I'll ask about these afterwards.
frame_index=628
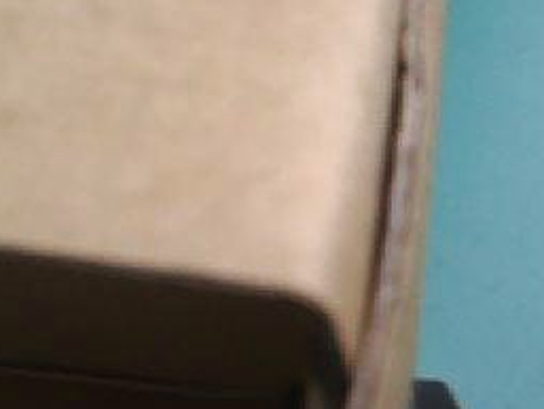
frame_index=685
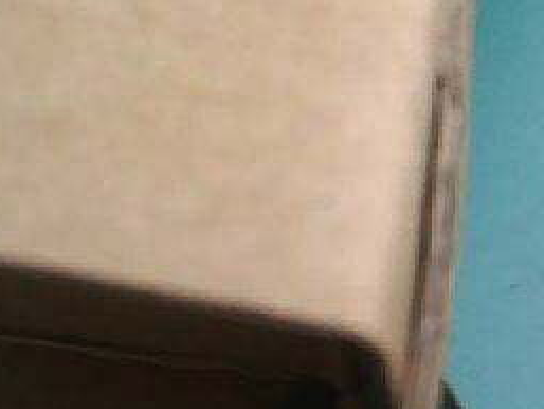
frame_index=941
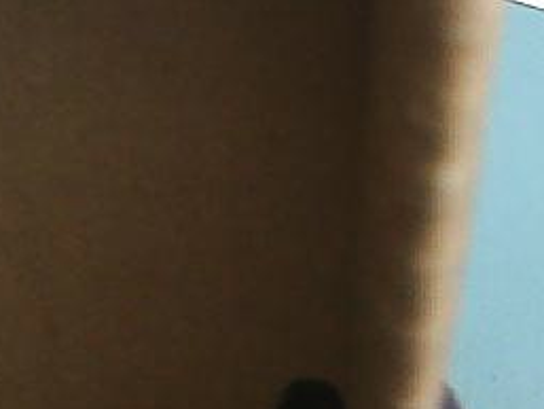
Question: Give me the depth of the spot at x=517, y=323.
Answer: Roughly 0.530 metres

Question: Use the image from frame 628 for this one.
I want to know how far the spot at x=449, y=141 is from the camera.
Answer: Roughly 0.329 metres

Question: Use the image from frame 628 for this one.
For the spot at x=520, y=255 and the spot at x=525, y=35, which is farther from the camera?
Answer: The spot at x=525, y=35

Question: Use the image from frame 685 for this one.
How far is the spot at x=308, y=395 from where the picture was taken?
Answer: Roughly 0.111 metres

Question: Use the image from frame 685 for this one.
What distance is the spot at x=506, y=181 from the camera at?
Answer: Roughly 0.289 metres

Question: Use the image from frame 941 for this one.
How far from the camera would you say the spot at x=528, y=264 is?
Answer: Roughly 0.549 metres

